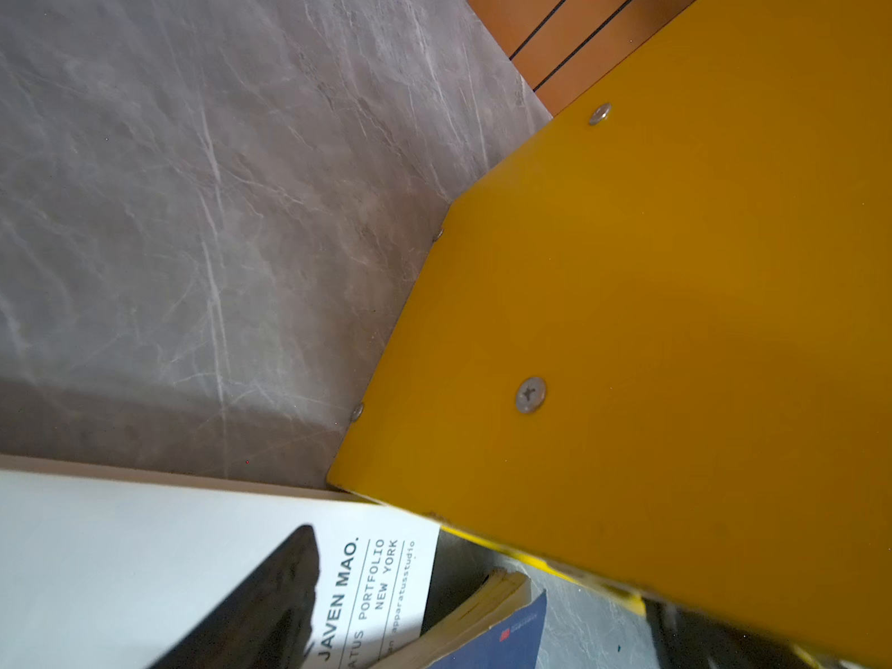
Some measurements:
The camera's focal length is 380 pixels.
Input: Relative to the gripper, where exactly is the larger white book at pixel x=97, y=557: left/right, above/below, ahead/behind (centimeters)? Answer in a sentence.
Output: Using the gripper's own axes, the move from the fingertips to the larger white book at pixel x=97, y=557 is 12.0 centimetres to the left, 2.7 centimetres down and 1.7 centimetres forward.
